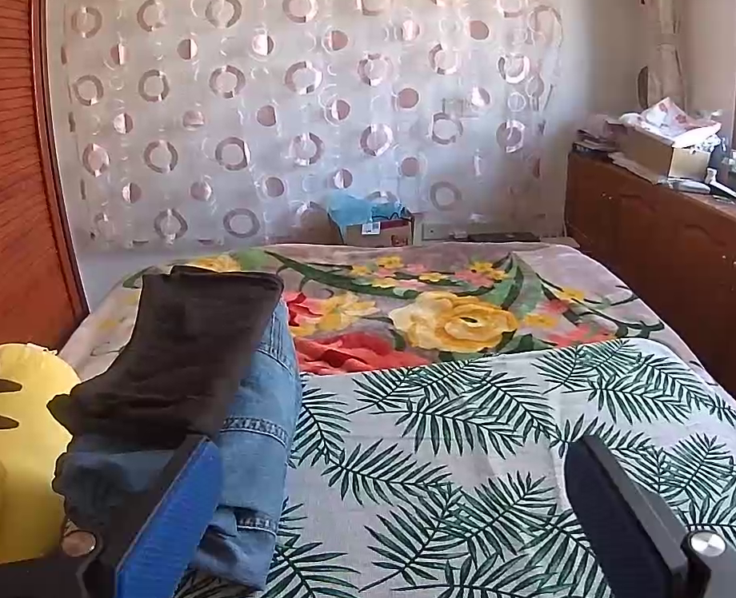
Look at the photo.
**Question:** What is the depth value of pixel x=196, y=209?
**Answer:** 2090 millimetres

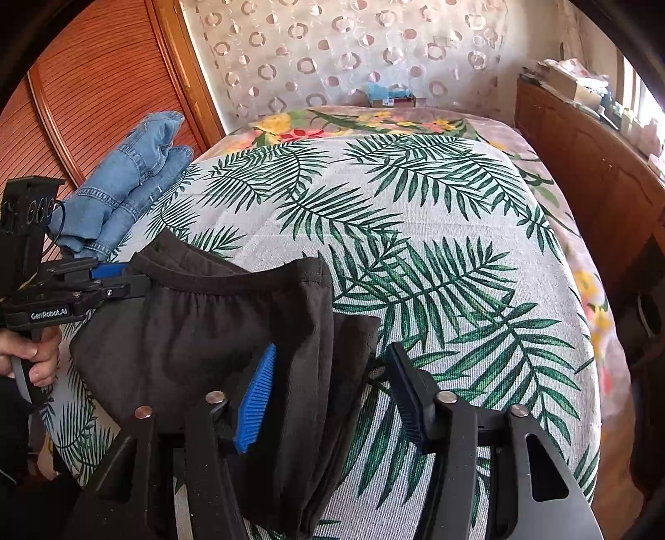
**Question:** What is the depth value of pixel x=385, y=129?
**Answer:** 920 millimetres

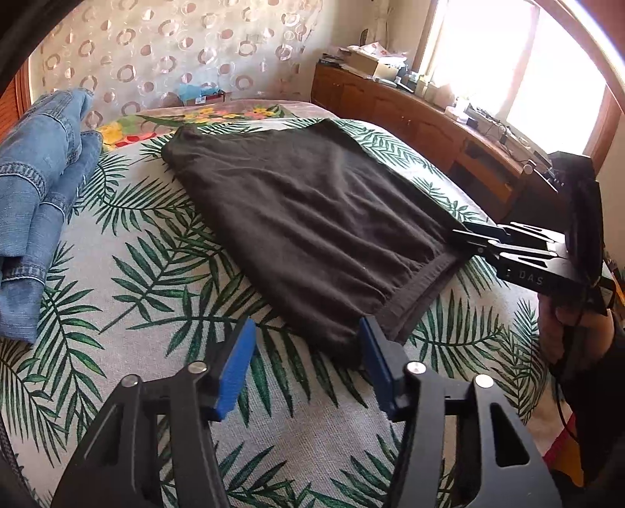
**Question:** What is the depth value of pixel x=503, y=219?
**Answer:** 606 millimetres

